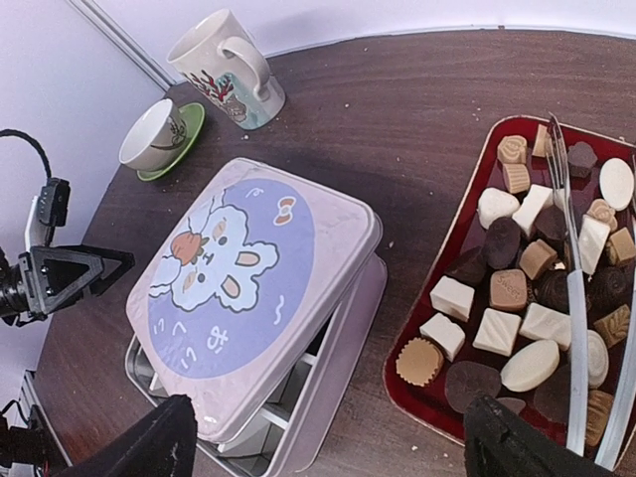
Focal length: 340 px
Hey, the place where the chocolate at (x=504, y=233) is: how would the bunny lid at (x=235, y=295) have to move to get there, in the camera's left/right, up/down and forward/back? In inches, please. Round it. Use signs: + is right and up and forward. (7, 2, 0)
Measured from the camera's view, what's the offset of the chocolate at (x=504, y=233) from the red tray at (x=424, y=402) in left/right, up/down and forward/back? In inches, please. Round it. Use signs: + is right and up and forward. (2, 4, 0)
